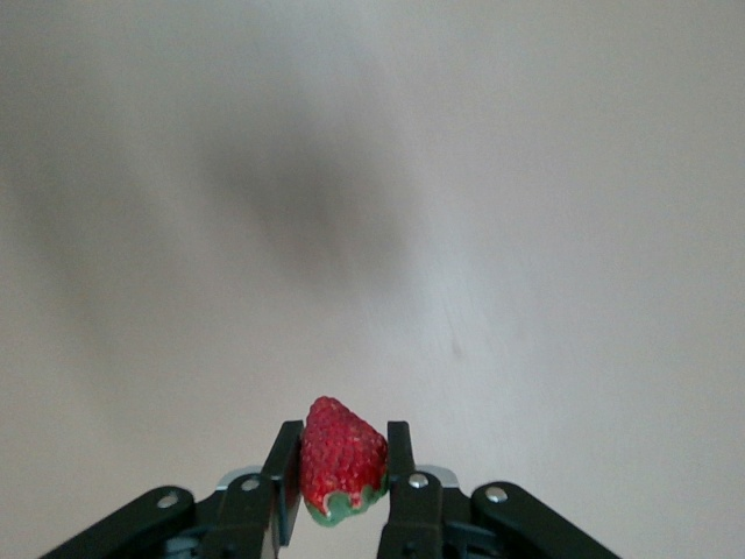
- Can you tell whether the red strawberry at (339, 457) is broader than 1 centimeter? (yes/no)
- yes
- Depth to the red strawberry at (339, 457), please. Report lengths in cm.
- 13.1 centimeters
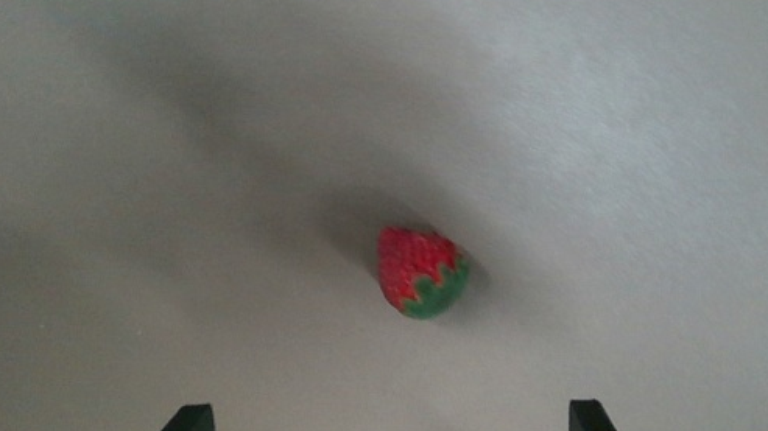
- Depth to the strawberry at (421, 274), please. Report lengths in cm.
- 21.1 centimeters
